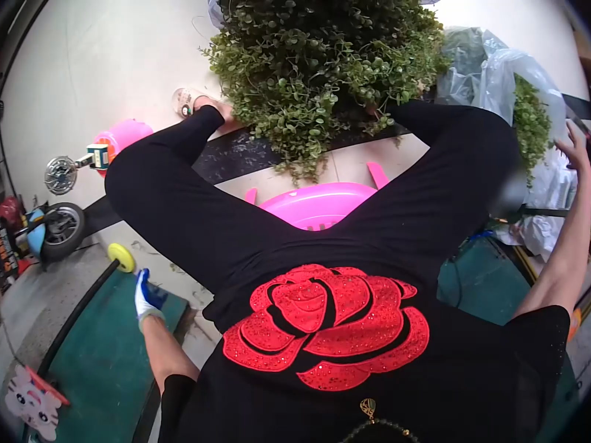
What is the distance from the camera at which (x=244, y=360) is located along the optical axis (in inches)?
6.65

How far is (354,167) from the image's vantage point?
0.713m

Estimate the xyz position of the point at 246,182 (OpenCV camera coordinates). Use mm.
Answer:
(-166, -133, 745)

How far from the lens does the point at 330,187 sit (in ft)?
1.582

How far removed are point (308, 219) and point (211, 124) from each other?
328 mm

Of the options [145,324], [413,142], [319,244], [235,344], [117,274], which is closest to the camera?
[235,344]

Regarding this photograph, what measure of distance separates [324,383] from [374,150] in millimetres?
681

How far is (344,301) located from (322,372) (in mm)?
76

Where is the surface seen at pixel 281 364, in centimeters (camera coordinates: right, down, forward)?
(-1.1, 12.2, 16.4)

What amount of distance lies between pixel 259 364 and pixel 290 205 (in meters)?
0.340

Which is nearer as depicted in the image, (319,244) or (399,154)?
(319,244)

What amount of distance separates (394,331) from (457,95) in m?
0.638

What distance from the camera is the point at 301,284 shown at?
9.83 inches

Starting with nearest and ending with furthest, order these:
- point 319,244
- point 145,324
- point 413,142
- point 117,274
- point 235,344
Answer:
point 235,344, point 319,244, point 145,324, point 413,142, point 117,274

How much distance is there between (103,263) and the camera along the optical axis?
958 millimetres

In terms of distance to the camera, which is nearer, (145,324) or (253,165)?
(145,324)

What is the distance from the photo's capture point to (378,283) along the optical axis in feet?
0.723

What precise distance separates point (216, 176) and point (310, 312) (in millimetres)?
644

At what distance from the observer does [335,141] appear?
65.1cm

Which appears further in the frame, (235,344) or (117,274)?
(117,274)

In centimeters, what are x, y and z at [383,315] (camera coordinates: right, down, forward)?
(8.1, 8.6, 18.5)

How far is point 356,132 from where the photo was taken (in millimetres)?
616

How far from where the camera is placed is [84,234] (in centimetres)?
88.6
